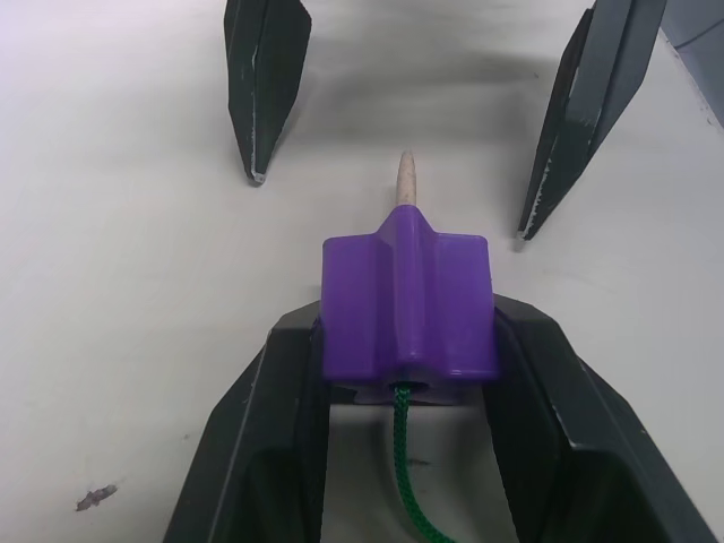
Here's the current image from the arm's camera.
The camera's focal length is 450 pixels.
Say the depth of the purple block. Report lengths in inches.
The camera is 2.9 in from the purple block.
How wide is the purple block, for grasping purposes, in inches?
About 1.2 in.
